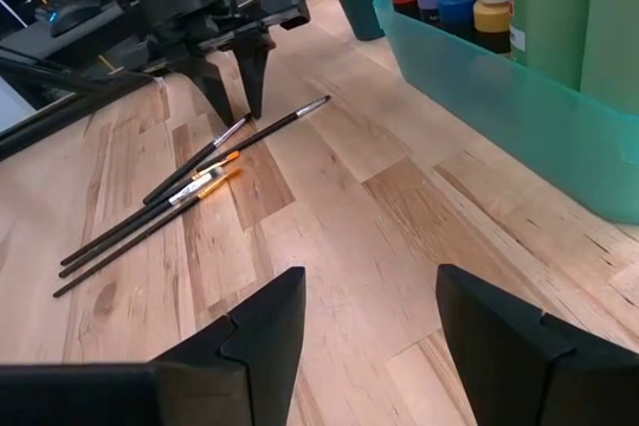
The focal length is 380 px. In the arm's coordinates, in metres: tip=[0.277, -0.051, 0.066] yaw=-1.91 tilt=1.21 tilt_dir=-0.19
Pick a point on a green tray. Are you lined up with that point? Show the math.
Green tray: at (626, 161)
Where the gripper would land, going straight down: (435, 387)
Offset right in the picture ≈ 0.096 m
Offset up in the picture ≈ 0.056 m
Picture right, in the arm's axes = (cos(yaw), sin(yaw)) = (cos(-1.91), sin(-1.91)) = (-0.333, -0.943)
Picture up, in the arm's axes = (-sin(yaw), cos(yaw)) = (0.943, -0.333)
Move = offset right * picture right + offset up * picture up = 0.096 * (-0.333, -0.943) + 0.056 * (0.943, -0.333) = (0.021, -0.109) m
New position = tip + move = (0.277, -0.051) + (0.021, -0.109) = (0.298, -0.160) m
Distance to move = sqrt(0.021^2 + (-0.109)^2) = 0.111 m
Lined up (within 0.02 m)? 0.111 >= 0.02, so no
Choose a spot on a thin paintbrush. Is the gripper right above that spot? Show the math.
Thin paintbrush: at (193, 201)
Where the gripper would land, going straight down: (435, 387)
Offset right in the picture ≈ -0.167 m
Offset up in the picture ≈ 0.171 m
Picture right, in the arm's axes = (cos(yaw), sin(yaw)) = (cos(-1.91), sin(-1.91)) = (-0.333, -0.943)
Picture up, in the arm's axes = (-sin(yaw), cos(yaw)) = (0.943, -0.333)
Move = offset right * picture right + offset up * picture up = -0.167 * (-0.333, -0.943) + 0.171 * (0.943, -0.333) = (0.217, 0.101) m
New position = tip + move = (0.277, -0.051) + (0.217, 0.101) = (0.494, 0.050) m
Distance to move = sqrt(0.217^2 + 0.101^2) = 0.239 m
Lined up (within 0.02 m)? 0.239 >= 0.02, so no
